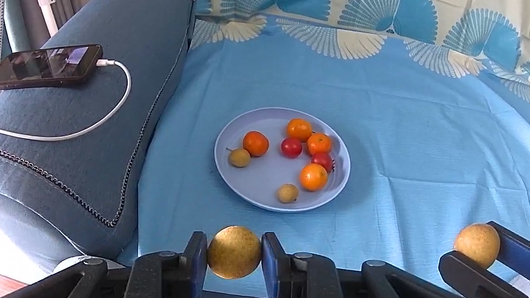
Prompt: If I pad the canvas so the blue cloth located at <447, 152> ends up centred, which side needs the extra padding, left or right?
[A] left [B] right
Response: [B]

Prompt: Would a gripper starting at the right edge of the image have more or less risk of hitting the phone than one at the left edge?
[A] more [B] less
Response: [B]

